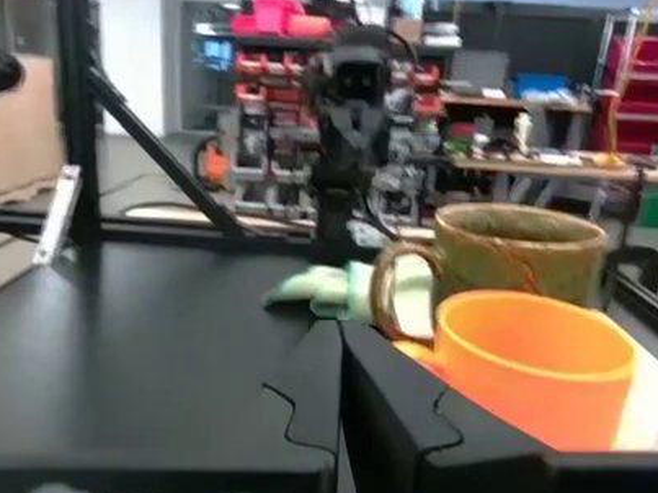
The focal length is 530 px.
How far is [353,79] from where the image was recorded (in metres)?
0.544

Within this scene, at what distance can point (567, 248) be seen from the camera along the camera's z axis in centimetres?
30.3

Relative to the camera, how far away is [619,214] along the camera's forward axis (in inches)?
110.49

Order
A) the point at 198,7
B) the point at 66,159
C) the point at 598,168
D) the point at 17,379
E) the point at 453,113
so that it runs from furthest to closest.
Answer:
the point at 198,7
the point at 453,113
the point at 598,168
the point at 66,159
the point at 17,379

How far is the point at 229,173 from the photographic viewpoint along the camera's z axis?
88.54 inches

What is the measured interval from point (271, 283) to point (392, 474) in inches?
21.98

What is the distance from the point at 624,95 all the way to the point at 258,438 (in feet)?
12.003

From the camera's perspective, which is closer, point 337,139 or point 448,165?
point 337,139

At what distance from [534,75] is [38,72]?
3.331m

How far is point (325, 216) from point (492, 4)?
3.594 meters

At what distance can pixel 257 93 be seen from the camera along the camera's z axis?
222.8cm

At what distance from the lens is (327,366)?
8.2cm

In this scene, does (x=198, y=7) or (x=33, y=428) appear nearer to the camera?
(x=33, y=428)

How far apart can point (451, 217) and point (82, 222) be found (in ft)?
1.853

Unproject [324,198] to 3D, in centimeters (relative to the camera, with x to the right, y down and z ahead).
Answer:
(-0.8, -6.6, 73.6)

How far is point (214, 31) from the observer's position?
14.635 feet

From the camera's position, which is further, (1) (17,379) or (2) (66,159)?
(2) (66,159)

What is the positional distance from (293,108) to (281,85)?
104 millimetres

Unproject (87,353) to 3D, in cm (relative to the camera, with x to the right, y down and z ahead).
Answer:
(-21.0, 9.3, 44.5)

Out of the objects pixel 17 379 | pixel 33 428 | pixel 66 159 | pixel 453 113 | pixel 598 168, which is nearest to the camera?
pixel 33 428

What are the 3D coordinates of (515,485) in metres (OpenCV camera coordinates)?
(0.014, 0.018, 0.040)

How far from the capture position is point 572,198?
2.918m

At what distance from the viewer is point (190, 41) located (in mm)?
4501
